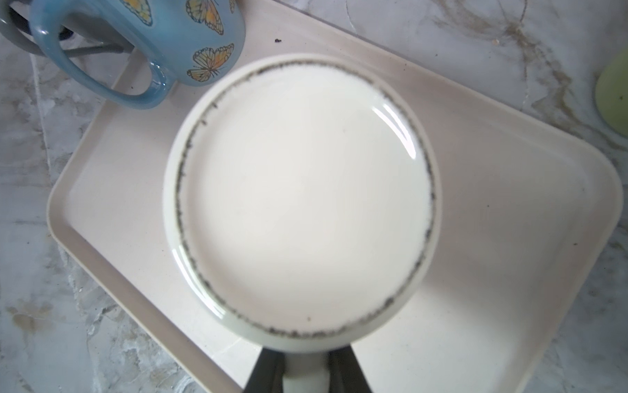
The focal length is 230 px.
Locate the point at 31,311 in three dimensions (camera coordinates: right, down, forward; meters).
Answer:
(-0.275, 0.104, 0.218)

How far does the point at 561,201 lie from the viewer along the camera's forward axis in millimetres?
158

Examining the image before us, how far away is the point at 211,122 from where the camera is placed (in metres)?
0.061

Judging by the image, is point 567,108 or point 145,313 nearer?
point 567,108

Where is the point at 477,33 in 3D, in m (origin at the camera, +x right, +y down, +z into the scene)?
(0.124, -0.116, 0.181)

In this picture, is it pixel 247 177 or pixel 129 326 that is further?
pixel 129 326

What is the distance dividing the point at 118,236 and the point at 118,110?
0.114 m

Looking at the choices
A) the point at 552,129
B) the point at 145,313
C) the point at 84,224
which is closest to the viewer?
the point at 552,129

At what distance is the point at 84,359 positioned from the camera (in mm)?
204

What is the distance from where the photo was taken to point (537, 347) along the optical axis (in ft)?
0.492

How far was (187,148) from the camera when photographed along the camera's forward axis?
0.194 feet

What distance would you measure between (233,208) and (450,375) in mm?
182

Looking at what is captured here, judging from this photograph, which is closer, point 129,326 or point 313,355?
point 313,355

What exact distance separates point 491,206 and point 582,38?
0.129m

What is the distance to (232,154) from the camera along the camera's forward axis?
63mm

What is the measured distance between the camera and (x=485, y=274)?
0.527ft

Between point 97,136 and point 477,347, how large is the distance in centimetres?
35.6

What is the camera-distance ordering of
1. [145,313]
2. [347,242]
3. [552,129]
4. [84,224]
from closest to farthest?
1. [347,242]
2. [552,129]
3. [145,313]
4. [84,224]

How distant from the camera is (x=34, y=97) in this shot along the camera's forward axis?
24.8 cm

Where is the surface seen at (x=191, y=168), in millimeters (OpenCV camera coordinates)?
(-32, -7, 59)

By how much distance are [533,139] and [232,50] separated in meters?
0.236

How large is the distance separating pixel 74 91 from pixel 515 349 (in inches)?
17.30

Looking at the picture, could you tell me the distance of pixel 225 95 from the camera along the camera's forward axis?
0.062m
